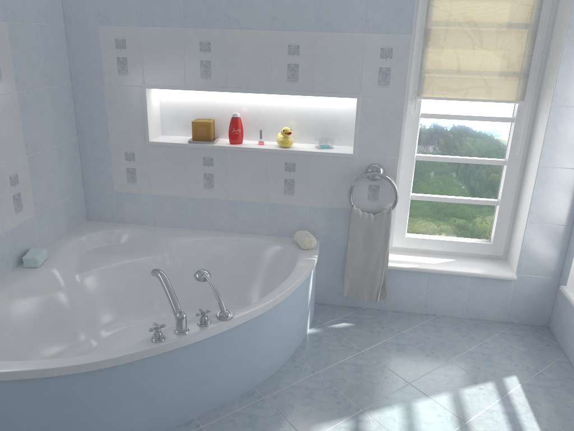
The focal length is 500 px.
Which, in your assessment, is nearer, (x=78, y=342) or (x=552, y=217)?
(x=78, y=342)

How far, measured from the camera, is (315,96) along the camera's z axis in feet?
9.86

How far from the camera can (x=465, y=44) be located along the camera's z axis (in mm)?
2765

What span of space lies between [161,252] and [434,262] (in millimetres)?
1690

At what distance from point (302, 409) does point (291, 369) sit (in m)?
0.30

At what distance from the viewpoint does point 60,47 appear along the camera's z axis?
2.87 m

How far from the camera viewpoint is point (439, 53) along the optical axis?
110 inches

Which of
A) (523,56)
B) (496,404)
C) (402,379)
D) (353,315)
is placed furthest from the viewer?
(353,315)

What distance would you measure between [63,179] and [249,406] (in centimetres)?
174

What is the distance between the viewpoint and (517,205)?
3052mm

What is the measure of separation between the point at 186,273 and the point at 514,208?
205 centimetres

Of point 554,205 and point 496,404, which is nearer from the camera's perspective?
point 496,404

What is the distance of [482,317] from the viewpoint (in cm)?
312

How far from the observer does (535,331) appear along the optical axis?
3.02 m

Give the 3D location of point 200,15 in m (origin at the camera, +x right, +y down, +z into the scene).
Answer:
(-0.48, -1.11, 2.76)

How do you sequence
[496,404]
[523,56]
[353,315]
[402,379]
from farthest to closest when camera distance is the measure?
[353,315]
[523,56]
[402,379]
[496,404]

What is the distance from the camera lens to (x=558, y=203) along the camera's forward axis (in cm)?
282

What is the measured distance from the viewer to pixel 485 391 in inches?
98.0

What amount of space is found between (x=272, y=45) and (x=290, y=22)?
16 cm

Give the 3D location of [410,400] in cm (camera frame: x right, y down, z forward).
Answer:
(60, 90, 241)

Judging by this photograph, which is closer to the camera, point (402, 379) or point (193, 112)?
point (402, 379)

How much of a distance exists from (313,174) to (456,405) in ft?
4.76

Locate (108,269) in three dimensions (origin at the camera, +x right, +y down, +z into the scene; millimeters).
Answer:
(-1036, 314, 2886)
